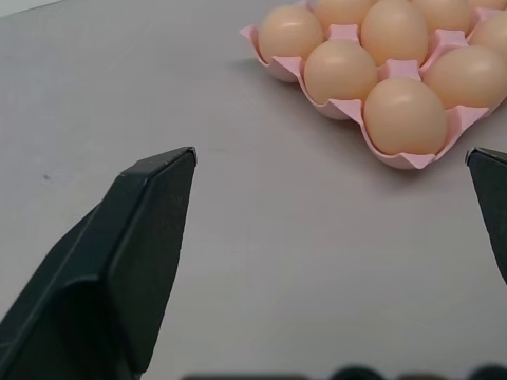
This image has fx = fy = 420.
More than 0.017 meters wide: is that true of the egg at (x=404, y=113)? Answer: Yes
